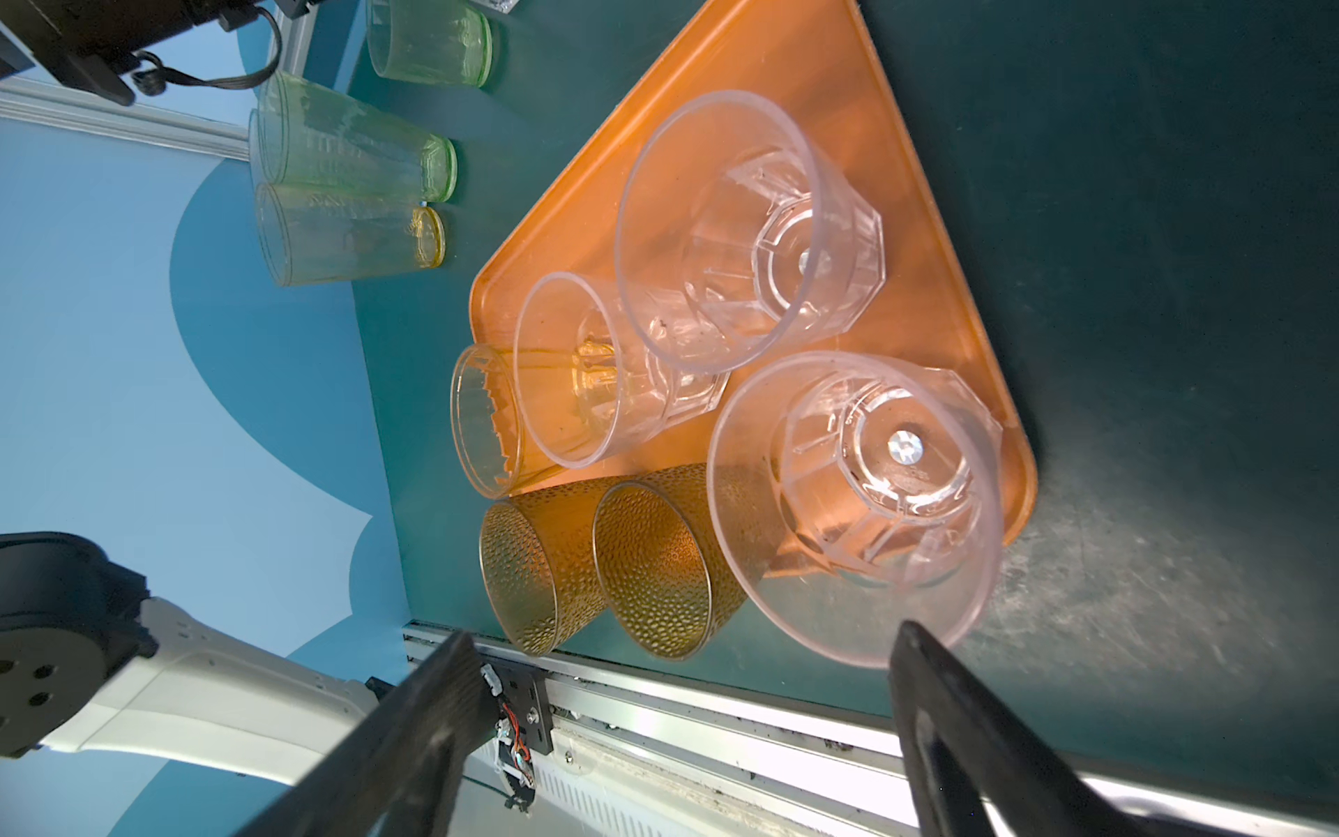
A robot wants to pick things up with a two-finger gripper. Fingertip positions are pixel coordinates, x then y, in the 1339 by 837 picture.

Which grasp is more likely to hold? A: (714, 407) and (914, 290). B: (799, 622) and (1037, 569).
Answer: A

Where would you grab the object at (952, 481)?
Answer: [[713, 398], [900, 288]]

